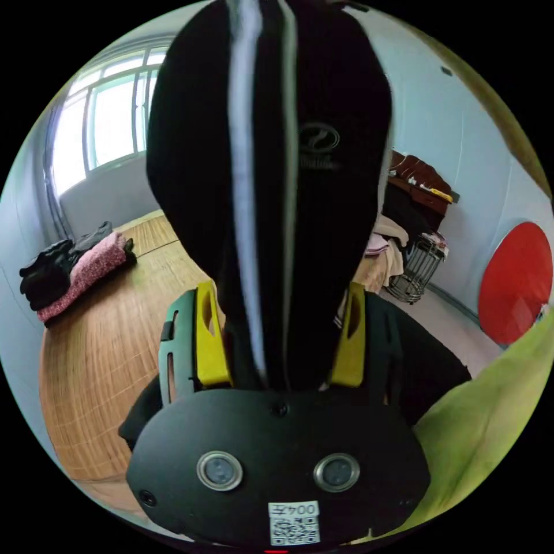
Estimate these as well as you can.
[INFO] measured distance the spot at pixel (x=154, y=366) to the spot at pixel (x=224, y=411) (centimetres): 41
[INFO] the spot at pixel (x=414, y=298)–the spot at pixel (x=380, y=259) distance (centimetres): 99
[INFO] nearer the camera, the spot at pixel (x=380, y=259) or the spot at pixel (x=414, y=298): spot at pixel (x=380, y=259)
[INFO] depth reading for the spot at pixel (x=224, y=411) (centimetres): 4
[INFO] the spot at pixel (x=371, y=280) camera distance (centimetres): 60
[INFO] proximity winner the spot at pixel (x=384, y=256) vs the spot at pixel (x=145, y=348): spot at pixel (x=145, y=348)
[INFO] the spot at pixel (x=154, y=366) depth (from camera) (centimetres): 29
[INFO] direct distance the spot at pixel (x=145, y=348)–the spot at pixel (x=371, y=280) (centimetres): 81
